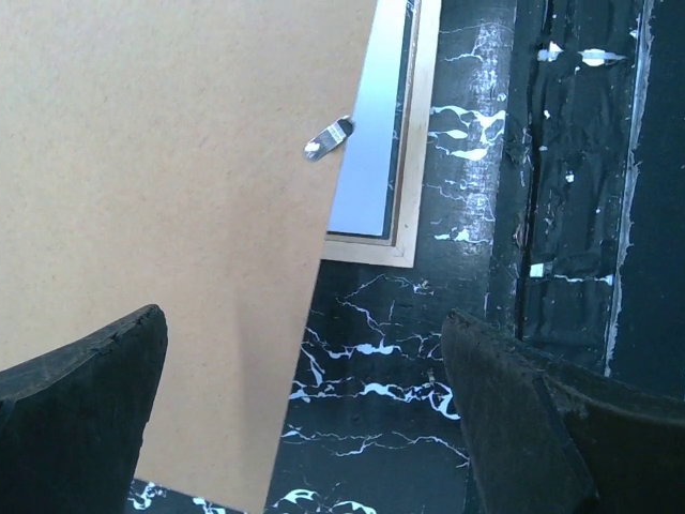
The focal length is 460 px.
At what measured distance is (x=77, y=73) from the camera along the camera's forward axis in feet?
0.608

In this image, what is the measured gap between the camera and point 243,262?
7.68 inches

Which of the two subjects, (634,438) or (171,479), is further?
(171,479)

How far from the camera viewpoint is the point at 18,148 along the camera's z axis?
7.71 inches

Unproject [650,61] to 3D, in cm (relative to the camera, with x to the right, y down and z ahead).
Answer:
(22.5, -14.3, 35.4)

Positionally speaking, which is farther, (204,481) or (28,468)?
(204,481)

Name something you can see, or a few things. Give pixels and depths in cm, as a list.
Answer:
- board (100, 161): 19.3 cm

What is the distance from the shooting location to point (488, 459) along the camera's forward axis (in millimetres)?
113

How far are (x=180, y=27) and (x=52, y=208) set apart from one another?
99mm

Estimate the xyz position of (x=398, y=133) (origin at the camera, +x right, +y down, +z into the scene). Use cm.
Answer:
(4.3, -9.5, 36.1)

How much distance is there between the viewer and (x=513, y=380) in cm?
10.0

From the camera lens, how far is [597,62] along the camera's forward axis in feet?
1.178

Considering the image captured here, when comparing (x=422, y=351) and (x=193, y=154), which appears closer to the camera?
(x=193, y=154)

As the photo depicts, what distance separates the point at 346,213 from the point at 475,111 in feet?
0.415

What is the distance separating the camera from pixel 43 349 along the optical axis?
0.711ft

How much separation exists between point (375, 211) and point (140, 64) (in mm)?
215

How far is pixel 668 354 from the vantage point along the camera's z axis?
363 mm

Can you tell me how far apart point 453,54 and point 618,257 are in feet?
0.653
